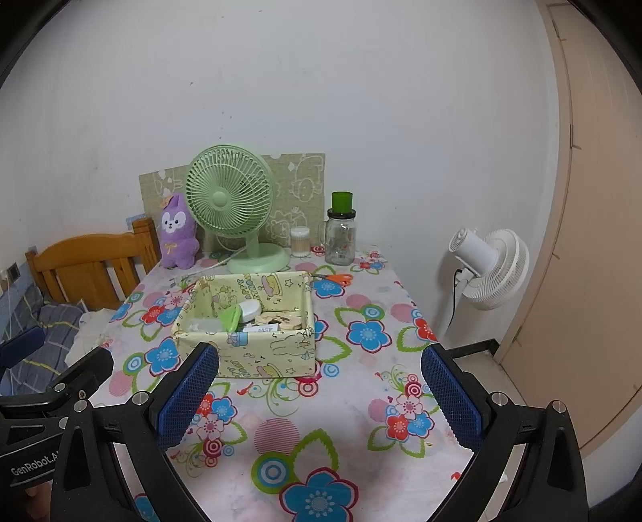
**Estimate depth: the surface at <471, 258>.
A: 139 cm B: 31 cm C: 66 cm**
C

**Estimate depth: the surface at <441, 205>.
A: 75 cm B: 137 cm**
A

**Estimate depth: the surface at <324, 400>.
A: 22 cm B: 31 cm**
B

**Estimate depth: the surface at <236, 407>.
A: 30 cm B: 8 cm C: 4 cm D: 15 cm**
A

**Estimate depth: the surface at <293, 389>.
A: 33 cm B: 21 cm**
A

